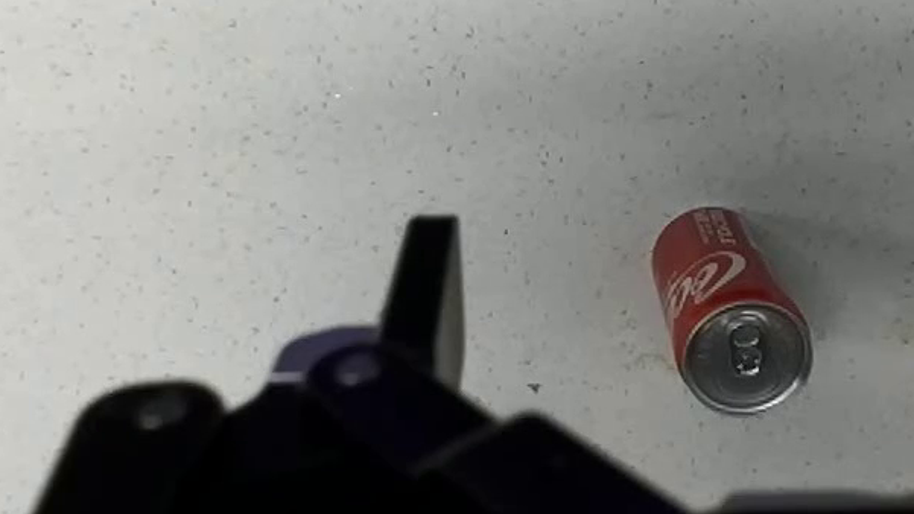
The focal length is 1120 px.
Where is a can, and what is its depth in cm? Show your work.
Location: (739, 332)
Opposite edges: (673, 344), (775, 280)
Span in the image = √((775 - 673)² + (344 - 280)²) = 120 px
Physical span ≈ 4.9 cm
Distance from the camera = focal length × physical span / span in the image = 1120 × 4.9 / 120 = 45.7 cm
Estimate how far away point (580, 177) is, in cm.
53.6
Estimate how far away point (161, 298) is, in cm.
55.0
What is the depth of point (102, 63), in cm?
51.1
